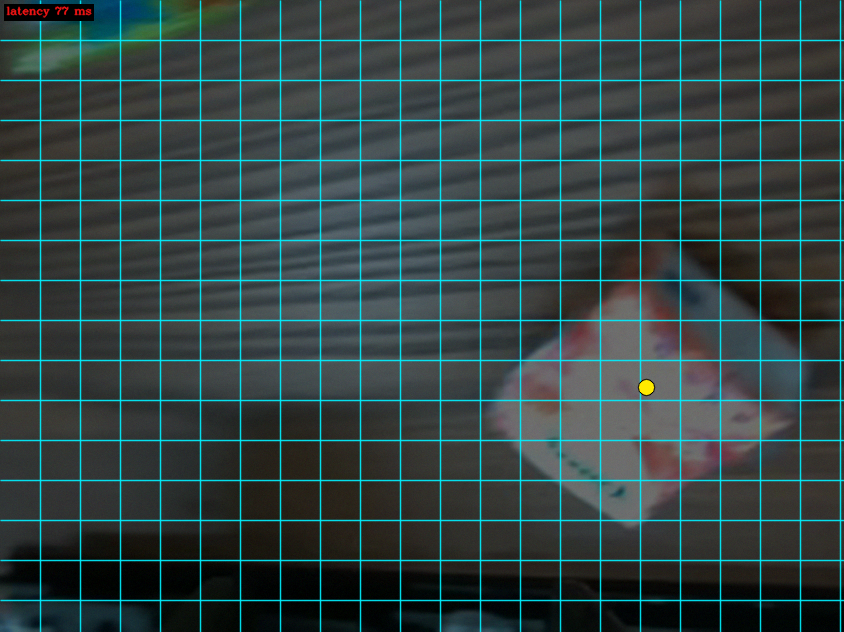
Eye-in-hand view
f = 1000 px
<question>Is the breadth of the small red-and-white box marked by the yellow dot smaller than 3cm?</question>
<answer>no</answer>
